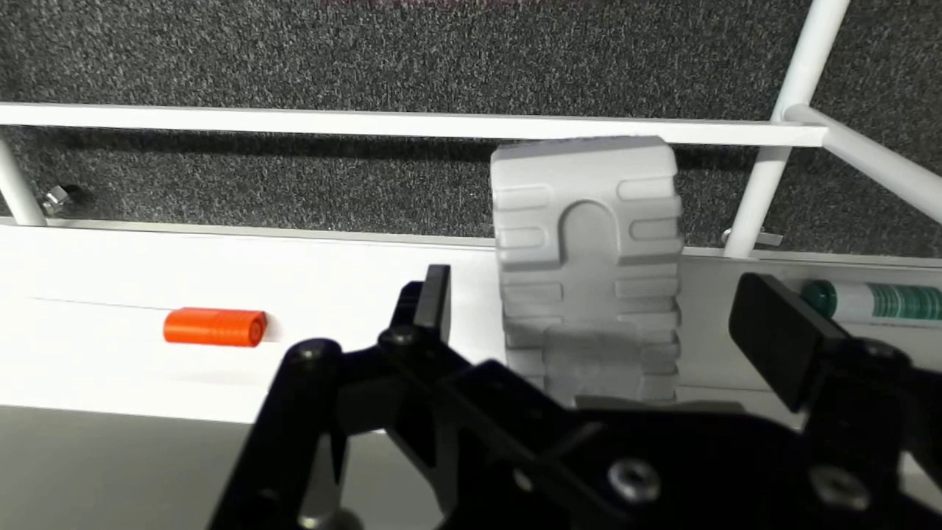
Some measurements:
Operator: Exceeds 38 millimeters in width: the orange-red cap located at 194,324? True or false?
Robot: false
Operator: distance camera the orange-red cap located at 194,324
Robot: 235 millimeters
